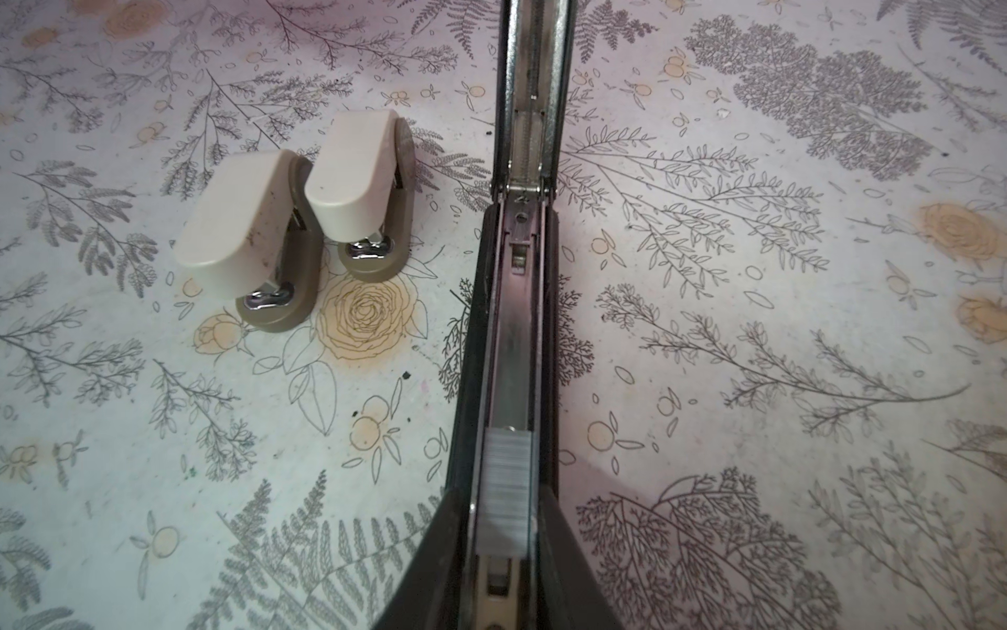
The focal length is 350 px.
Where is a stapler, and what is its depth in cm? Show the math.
Pixel: (274, 202)
Edge pixels: (187, 269), (414, 182)
Size in pixels = √((414 - 187)² + (269 - 182)²) = 243 px
Actual size ≈ 8.6 cm
Depth = focal length · actual size / size in pixels = 350 · 8.6 / 243 = 12.4 cm
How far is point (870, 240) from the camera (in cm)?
14.9
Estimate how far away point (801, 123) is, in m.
0.176
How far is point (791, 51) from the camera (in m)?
0.198
